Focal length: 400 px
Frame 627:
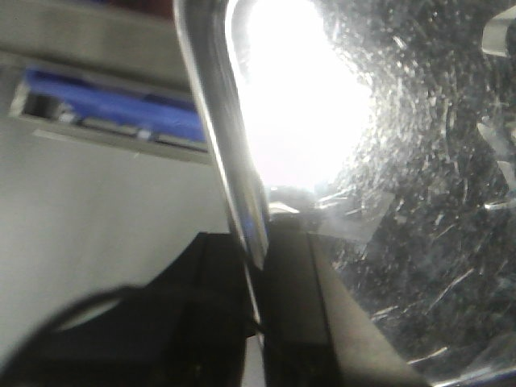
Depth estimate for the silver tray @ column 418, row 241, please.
Close to 16.7 cm.
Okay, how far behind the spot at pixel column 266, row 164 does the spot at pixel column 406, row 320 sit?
Estimated 3.9 cm.
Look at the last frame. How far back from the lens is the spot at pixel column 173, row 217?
The depth is 106.3 cm.
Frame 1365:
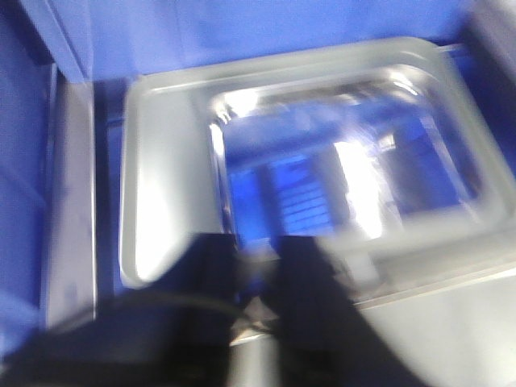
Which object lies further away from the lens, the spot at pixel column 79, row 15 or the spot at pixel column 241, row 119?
It's the spot at pixel column 241, row 119.
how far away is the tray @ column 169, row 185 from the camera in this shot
That's 35.2 cm.
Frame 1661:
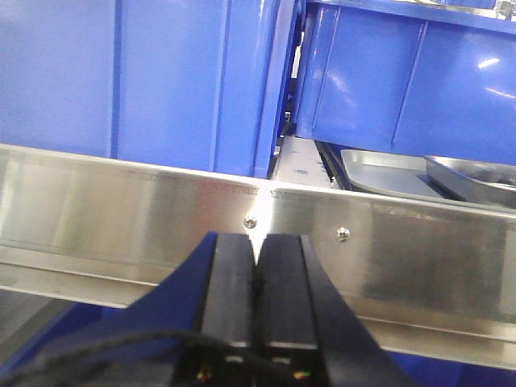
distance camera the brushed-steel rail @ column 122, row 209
Roughly 26.0 cm.
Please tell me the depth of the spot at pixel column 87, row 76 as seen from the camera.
Maybe 28.5 cm.
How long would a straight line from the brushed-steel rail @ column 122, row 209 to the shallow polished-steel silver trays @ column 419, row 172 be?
The distance is about 35.2 cm.
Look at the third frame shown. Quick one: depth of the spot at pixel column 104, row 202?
Roughly 26.1 cm.
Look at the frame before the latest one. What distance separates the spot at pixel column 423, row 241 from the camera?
Around 32.4 cm.
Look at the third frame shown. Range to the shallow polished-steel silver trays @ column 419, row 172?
That's 46.9 cm.
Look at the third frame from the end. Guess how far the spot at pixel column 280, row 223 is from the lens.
Roughly 12.6 cm from the viewpoint.
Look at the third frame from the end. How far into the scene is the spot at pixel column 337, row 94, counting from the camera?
Depth: 14.3 cm.
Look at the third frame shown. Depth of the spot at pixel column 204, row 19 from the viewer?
Estimated at 27.4 cm.
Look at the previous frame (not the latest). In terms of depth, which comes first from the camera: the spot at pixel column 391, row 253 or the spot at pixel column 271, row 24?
The spot at pixel column 391, row 253 is nearer.
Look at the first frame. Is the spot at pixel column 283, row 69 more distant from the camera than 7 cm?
Yes
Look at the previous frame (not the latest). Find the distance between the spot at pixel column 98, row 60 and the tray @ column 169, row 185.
roughly 14.0 cm
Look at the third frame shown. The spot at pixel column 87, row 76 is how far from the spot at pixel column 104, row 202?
It's about 9.3 cm.
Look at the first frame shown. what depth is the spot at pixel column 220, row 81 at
Around 12.4 cm.
